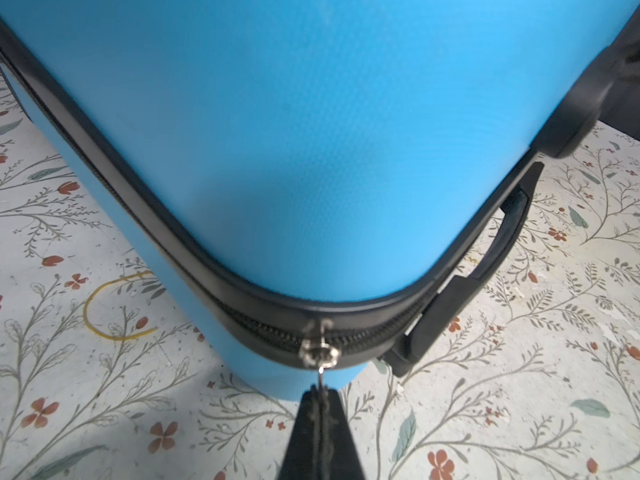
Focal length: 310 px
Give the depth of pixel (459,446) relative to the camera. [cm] Approx. 17.5 cm.
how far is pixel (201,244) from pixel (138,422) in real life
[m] Approx. 0.128 m.
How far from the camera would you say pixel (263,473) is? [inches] Approx. 6.1 in.
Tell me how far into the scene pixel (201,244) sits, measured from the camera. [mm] Approx. 87 mm.
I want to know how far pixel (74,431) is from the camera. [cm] Approx. 15.4 cm.
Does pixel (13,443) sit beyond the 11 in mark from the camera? No.
